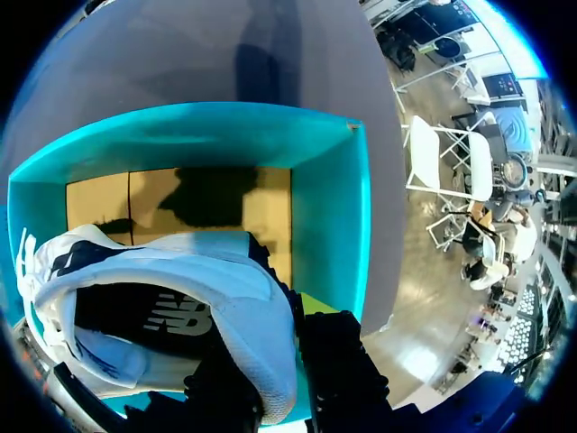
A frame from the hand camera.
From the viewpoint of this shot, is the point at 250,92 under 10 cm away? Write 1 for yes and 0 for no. 0
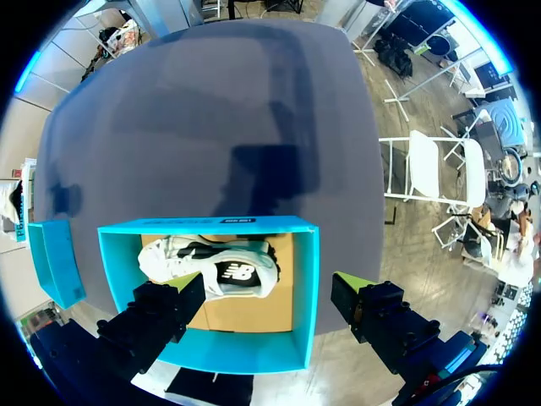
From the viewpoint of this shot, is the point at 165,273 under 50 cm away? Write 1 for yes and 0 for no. 1
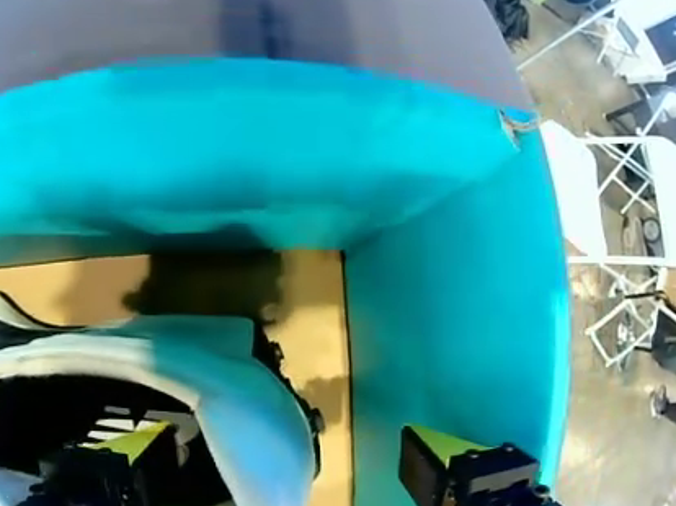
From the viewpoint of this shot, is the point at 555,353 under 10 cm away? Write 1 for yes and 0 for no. 1
